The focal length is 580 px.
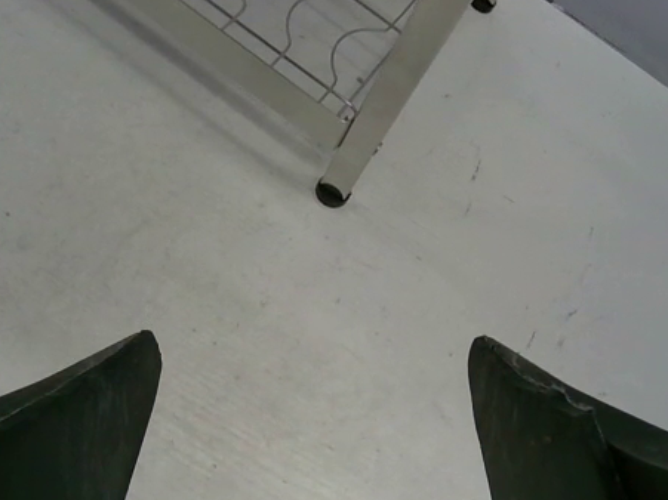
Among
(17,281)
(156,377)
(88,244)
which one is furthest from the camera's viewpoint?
(88,244)

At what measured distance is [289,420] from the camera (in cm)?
32.8

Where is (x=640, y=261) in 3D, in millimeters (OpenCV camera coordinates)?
(247, 9, 464)

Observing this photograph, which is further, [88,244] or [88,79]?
[88,79]

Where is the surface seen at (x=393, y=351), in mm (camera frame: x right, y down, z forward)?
(38, 65, 366)

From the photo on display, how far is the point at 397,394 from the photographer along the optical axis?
35.5cm

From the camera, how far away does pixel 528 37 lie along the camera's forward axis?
21.02 inches

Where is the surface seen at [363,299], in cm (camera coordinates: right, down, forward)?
(1.9, 3.3, 37.5)

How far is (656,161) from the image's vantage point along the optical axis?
520 mm

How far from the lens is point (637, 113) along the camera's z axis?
1.770 ft

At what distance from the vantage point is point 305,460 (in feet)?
1.055

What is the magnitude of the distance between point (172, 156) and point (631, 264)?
35.8 centimetres

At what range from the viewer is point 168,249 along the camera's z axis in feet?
1.149

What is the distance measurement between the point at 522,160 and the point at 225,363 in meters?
0.289

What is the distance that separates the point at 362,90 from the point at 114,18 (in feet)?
0.593

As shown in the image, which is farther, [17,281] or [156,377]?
[17,281]

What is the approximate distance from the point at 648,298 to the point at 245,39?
0.366m

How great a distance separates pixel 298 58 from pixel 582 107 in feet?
0.851

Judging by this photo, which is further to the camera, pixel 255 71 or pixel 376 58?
pixel 376 58

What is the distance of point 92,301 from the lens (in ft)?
1.063

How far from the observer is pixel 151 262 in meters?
0.344

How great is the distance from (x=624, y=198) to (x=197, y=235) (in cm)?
35.4

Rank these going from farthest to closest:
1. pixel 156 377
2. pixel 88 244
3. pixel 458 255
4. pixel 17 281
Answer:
pixel 458 255 > pixel 88 244 > pixel 17 281 > pixel 156 377
